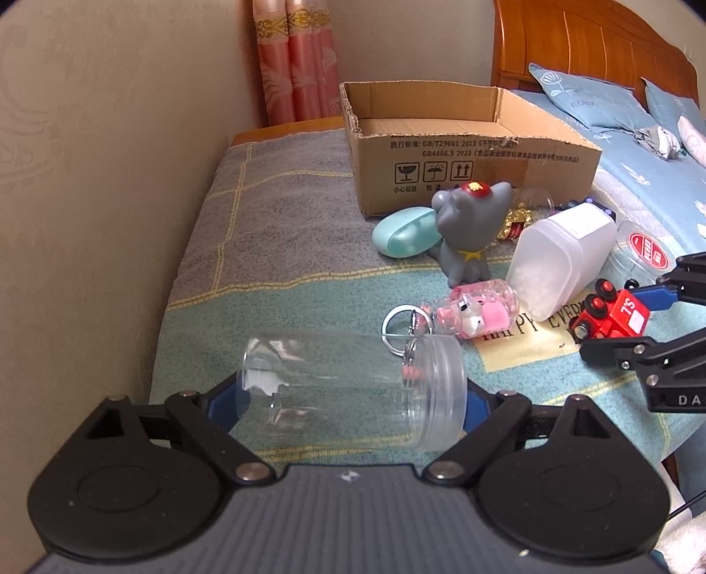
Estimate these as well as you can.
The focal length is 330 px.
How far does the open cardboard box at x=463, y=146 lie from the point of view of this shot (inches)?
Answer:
9.2 inches
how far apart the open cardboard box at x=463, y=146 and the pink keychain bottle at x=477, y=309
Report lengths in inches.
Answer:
5.4 inches
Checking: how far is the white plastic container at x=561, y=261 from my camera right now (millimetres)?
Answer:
164 millimetres
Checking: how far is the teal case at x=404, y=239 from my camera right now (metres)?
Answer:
0.233 metres
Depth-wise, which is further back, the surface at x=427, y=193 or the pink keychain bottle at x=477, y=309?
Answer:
The surface at x=427, y=193
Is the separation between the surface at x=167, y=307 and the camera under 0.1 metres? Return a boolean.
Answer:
False
